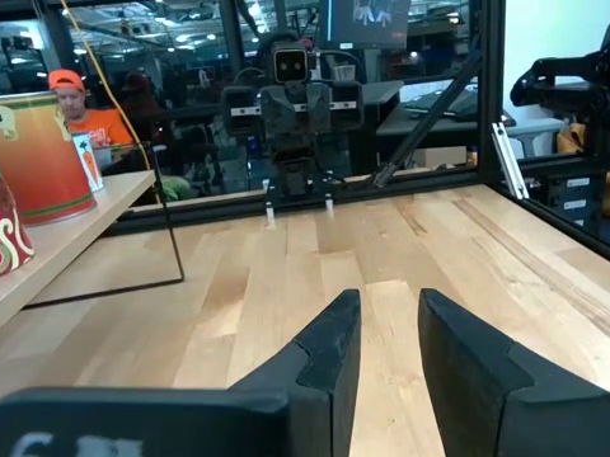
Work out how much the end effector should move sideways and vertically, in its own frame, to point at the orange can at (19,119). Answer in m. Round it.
Left: 0.26 m, then up: 0.03 m
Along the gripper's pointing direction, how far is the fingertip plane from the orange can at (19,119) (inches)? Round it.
8 in
